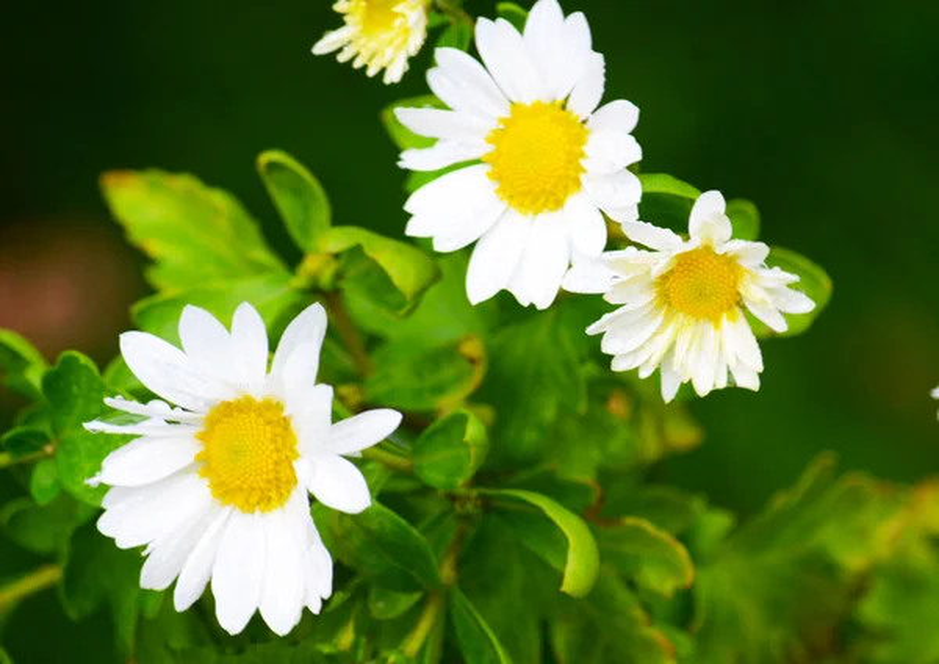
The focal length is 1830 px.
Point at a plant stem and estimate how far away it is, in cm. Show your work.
Position in the image: (348, 332)
Endpoints: (329, 293), (368, 373)
Span in pixels = √((368 − 329)² + (373 − 293)²) = 89 px
Physical span ≈ 1.3 cm
Distance = focal length × physical span / span in pixels = 1830 × 1.3 / 89 = 26.7 cm
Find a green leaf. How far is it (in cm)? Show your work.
Position in the image: (187, 229)
Endpoints: (102, 184), (284, 271)
Span in pixels = √((284 − 102)² + (271 − 184)²) = 202 px
Physical span ≈ 3.1 cm
Distance = focal length × physical span / span in pixels = 1830 × 3.1 / 202 = 28.1 cm
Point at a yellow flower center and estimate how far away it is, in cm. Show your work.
Position in the image: (249, 454)
Endpoints: (238, 398), (262, 511)
Span in pixels = √((262 − 238)² + (511 − 398)²) = 116 px
Physical span ≈ 1.4 cm
Distance = focal length × physical span / span in pixels = 1830 × 1.4 / 116 = 22.1 cm
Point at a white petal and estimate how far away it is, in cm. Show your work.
Position in the image: (284, 573)
Endpoints: (282, 635), (284, 509)
Span in pixels = √((284 − 282)² + (635 − 509)²) = 126 px
Physical span ≈ 1.5 cm
Distance = focal length × physical span / span in pixels = 1830 × 1.5 / 126 = 21.8 cm
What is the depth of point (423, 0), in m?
0.223
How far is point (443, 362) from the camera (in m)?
0.246
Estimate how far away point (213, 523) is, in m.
0.222
